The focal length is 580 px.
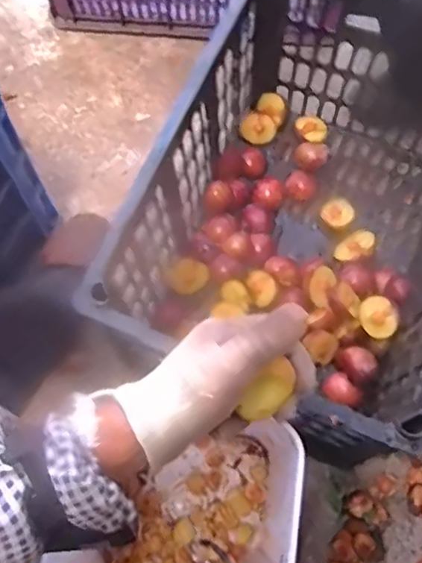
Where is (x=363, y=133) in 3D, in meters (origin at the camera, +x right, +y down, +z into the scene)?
(0.234, -0.228, 0.893)

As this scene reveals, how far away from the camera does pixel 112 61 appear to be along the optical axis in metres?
0.994

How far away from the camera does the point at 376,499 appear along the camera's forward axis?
744 mm

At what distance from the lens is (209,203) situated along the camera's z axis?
821mm

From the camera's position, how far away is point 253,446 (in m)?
0.749

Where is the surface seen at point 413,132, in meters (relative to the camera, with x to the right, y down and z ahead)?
(0.301, -0.223, 0.868)

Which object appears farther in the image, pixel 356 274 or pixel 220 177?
pixel 220 177

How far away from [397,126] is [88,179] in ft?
1.590

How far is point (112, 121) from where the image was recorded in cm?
96.7

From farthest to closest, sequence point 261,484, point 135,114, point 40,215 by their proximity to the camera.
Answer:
point 135,114 → point 40,215 → point 261,484

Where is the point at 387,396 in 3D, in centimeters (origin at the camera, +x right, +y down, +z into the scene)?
(22.0, 14.3, 73.3)

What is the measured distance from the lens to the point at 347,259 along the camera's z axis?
791mm

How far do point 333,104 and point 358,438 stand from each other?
1.600ft

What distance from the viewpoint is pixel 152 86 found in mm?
984

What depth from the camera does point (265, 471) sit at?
0.742m

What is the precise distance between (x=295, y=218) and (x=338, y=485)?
38.9 cm

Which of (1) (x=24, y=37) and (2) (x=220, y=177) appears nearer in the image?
(2) (x=220, y=177)

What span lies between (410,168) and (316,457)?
17.75 inches

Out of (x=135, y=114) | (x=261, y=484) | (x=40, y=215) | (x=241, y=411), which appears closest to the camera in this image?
(x=241, y=411)

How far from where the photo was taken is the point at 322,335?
0.752 metres

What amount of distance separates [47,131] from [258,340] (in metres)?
0.735

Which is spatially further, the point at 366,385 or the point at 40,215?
the point at 40,215

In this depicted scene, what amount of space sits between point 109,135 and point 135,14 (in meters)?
0.231
